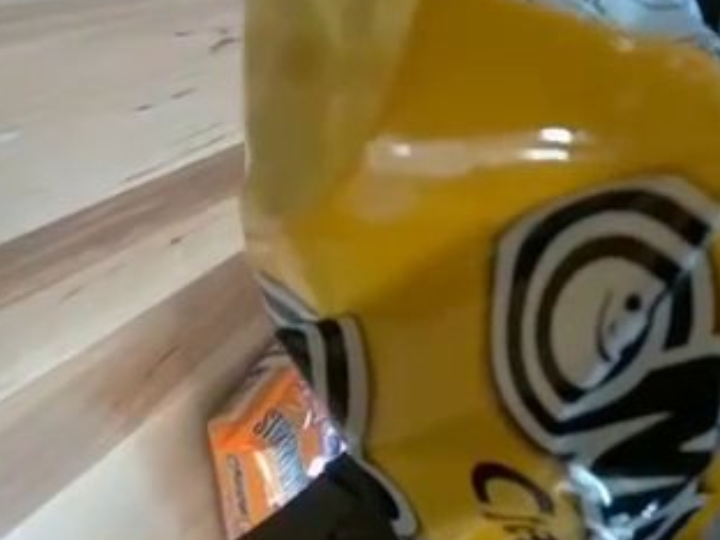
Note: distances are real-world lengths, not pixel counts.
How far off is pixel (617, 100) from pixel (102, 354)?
0.227 m or so.
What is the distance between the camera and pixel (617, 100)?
About 0.049 m from the camera.
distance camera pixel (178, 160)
0.260 m.
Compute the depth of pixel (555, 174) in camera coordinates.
I'd estimate 0.051 m.
